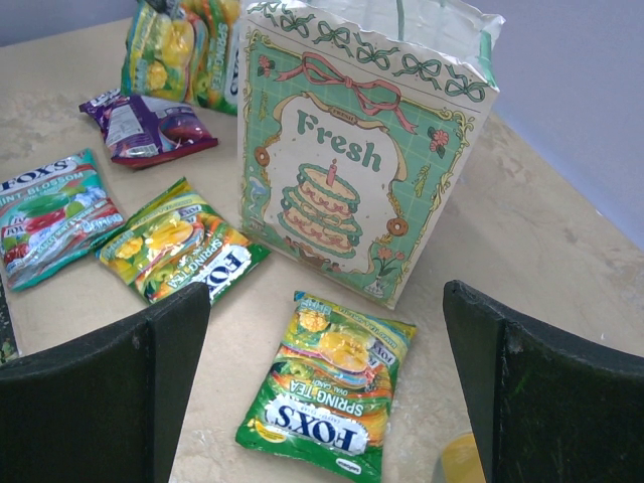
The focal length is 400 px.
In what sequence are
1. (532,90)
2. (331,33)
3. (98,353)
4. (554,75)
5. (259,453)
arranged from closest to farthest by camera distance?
1. (98,353)
2. (331,33)
3. (259,453)
4. (554,75)
5. (532,90)

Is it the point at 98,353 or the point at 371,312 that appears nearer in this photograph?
the point at 98,353

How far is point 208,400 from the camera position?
0.387m

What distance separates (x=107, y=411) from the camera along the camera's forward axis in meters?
0.081

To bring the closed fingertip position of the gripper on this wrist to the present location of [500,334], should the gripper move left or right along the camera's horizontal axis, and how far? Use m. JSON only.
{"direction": "right", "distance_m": 0.045}

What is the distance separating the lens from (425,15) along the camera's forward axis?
37.0 centimetres

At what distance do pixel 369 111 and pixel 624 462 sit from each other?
27.2 cm

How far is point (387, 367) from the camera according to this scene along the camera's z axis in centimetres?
38.6

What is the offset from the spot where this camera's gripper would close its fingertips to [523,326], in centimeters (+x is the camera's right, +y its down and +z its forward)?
(4.9, 0.4, -5.3)

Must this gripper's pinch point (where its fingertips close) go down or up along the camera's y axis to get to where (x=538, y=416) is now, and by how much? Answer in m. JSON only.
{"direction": "down", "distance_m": 0.020}

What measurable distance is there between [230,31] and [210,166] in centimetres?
16.8

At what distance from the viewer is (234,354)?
411 mm

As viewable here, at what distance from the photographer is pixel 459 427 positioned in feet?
1.285

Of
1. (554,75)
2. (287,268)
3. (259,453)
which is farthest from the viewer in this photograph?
(554,75)

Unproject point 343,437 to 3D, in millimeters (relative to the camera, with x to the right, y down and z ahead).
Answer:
(14, 174, 359)

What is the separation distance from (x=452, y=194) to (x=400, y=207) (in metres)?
0.241

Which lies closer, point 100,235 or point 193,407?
point 193,407

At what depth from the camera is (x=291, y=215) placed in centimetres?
40.0

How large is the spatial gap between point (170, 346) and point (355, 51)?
236mm

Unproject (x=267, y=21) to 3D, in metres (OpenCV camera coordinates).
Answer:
(-0.047, -0.171, 0.297)

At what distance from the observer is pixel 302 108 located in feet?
1.081

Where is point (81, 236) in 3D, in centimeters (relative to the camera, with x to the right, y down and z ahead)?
(-27.6, -1.1, 43.6)

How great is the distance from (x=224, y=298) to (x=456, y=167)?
0.284 metres

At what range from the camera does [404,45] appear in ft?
0.819

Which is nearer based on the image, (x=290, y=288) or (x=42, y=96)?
(x=290, y=288)

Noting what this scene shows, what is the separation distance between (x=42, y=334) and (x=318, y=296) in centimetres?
29.2

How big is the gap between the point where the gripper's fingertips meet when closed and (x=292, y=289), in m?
0.307
